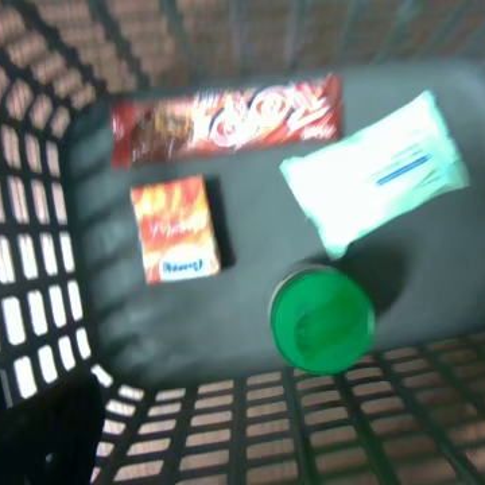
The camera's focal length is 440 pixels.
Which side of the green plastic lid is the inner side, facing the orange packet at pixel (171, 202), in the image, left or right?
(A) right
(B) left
B
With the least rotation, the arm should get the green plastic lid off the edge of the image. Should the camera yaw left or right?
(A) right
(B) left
B
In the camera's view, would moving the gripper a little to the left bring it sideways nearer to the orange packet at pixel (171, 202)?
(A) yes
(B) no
A
